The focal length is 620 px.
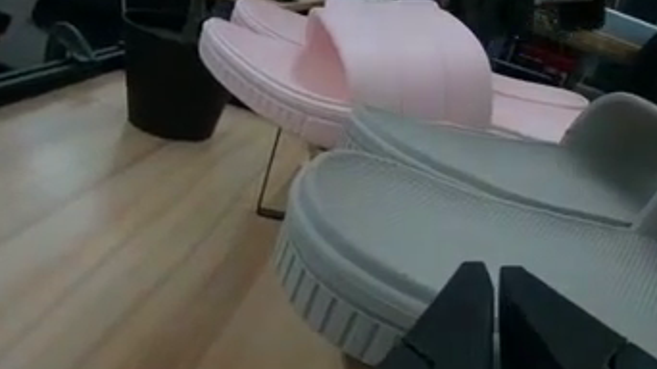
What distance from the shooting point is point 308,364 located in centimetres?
38.8

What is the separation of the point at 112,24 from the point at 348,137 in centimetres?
270.6

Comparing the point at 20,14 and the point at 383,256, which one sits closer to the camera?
the point at 383,256

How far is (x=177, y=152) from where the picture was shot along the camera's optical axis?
2.025ft

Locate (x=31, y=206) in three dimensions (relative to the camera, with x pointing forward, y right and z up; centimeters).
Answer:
(47.2, -20.2, -1.6)

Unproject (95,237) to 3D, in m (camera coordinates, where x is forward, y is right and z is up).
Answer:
(0.456, -0.155, -0.036)

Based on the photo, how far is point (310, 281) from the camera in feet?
0.518

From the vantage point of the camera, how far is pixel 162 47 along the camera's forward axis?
592mm

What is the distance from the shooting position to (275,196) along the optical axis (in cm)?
58.8

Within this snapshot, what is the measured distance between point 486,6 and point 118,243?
1.094ft

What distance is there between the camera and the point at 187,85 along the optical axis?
0.611 metres

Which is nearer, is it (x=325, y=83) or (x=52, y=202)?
(x=325, y=83)

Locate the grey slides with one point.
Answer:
(627, 216)

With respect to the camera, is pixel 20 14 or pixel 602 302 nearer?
pixel 602 302

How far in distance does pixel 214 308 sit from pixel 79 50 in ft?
1.419

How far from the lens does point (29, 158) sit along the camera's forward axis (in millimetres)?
536

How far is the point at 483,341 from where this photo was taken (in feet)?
0.243

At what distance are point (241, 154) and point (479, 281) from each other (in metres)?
0.577
